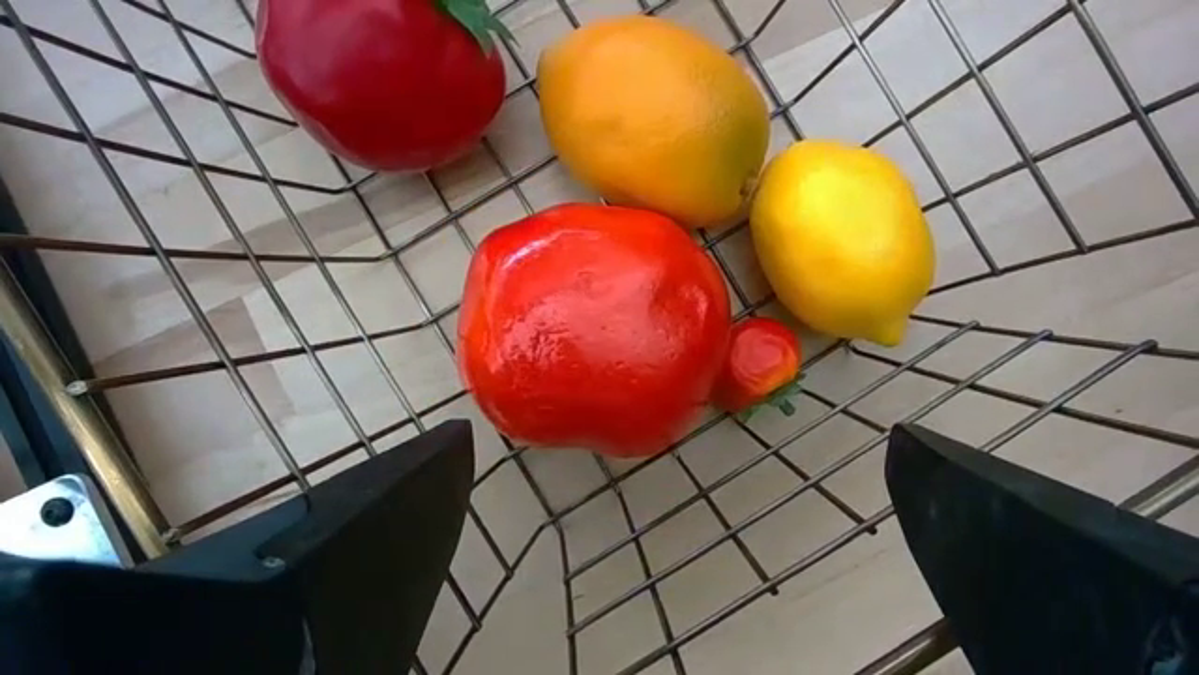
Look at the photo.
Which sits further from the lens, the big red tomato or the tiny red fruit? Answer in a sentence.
The tiny red fruit is the more distant one.
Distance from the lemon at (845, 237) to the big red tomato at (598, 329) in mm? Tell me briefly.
~78 mm
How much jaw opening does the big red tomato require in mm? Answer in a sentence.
That'd be about 77 mm.
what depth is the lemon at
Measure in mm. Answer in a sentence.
The camera is 176 mm from the lemon.
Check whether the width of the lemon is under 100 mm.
Yes.
